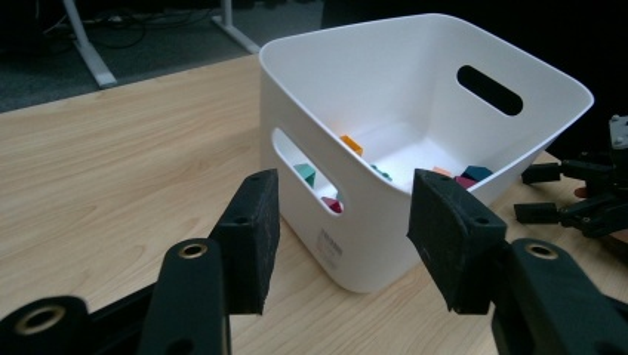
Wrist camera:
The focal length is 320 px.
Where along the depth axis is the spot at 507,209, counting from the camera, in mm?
Depth: 379 millimeters.
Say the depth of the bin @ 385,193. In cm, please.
About 17.0 centimeters from the camera.
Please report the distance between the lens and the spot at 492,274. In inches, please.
Estimated at 2.8 inches.
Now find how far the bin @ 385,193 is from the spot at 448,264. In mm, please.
~92 millimeters
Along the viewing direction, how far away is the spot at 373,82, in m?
Approximately 0.361 meters.
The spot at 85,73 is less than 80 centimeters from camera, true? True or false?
False.
